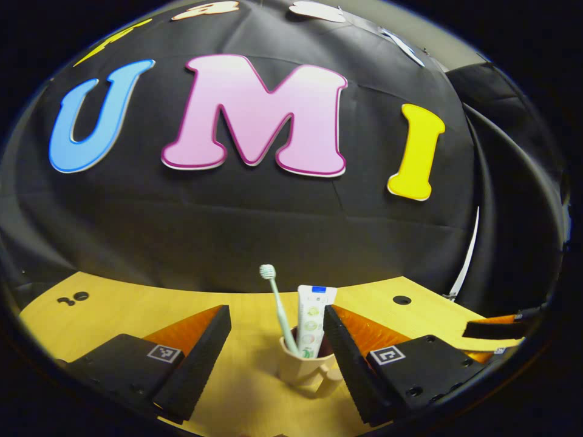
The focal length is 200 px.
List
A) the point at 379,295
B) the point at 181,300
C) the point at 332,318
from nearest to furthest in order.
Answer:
the point at 332,318 → the point at 181,300 → the point at 379,295

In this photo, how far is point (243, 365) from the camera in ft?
0.65

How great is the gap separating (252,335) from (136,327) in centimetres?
22.1

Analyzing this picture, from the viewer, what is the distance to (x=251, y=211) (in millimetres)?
363

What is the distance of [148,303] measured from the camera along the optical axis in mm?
298

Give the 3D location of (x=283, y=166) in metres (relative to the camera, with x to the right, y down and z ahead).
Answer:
(-0.014, -0.109, 0.346)

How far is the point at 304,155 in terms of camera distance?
0.35 m

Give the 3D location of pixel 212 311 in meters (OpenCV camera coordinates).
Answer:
(-0.060, 0.081, 0.125)

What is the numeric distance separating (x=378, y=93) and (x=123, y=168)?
60.6 cm

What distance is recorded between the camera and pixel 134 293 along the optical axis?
316mm

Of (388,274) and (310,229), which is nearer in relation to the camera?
(310,229)

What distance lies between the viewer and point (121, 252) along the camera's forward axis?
12.36 inches

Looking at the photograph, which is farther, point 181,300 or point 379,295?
point 379,295

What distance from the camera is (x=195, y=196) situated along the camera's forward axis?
1.071ft

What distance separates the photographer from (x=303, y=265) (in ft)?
1.39

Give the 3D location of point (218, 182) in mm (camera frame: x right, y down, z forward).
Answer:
(-131, -76, 331)

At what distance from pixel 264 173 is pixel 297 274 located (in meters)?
0.26

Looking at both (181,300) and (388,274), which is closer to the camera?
(181,300)

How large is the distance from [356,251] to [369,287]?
13.6cm

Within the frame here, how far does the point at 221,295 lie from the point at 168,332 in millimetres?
351

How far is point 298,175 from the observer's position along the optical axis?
0.36 meters

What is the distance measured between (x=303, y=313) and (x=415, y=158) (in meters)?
0.48

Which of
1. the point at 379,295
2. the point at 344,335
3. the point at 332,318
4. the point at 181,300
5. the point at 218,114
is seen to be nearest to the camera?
the point at 344,335
